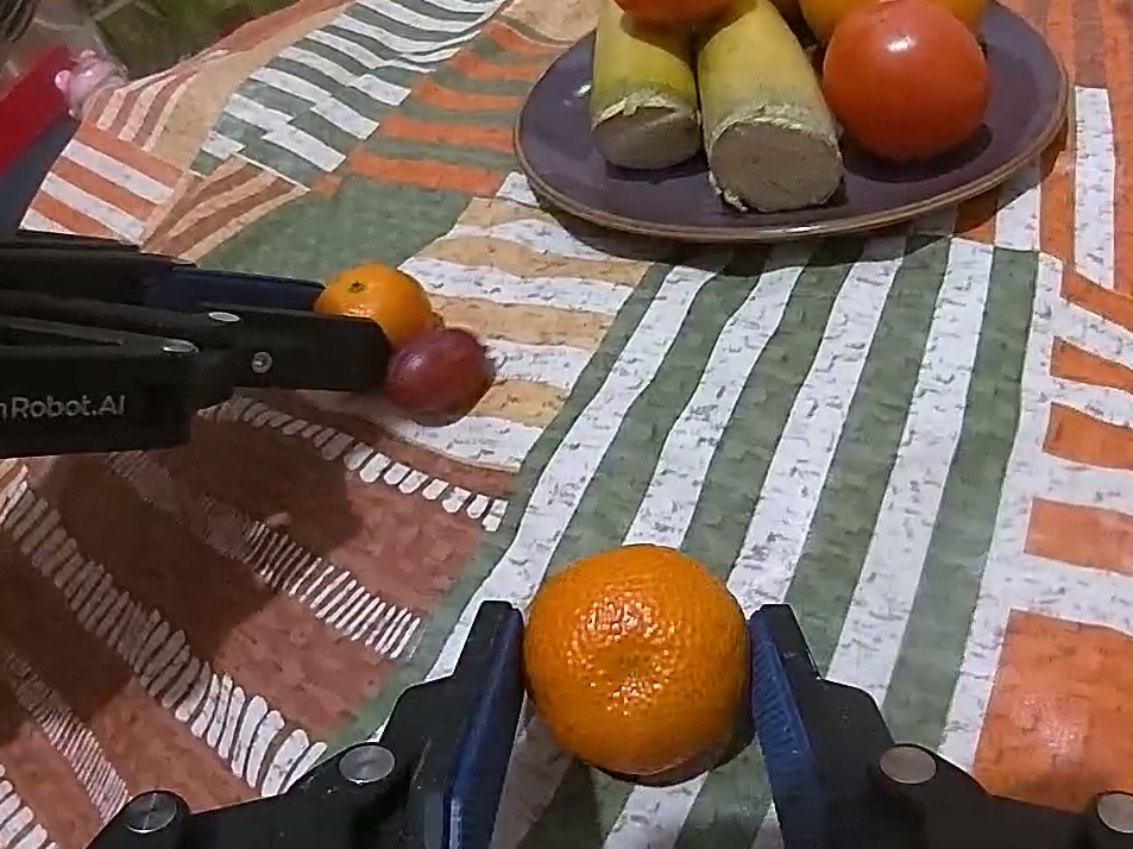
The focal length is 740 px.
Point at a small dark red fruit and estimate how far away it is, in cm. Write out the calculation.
Position in the image: (442, 372)
Opposite edges: (403, 409), (475, 338)
Span in the image = √((475 - 403)² + (409 - 338)²) = 101 px
Actual span ≈ 2.6 cm
Distance from the camera = focal length × actual span / span in the image = 740 × 2.6 / 101 = 19.0 cm
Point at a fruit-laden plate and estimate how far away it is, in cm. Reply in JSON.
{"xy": [673, 206], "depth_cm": 21.2}
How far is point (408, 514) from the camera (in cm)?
16.6
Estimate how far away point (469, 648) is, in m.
0.10
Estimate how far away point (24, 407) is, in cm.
8.8
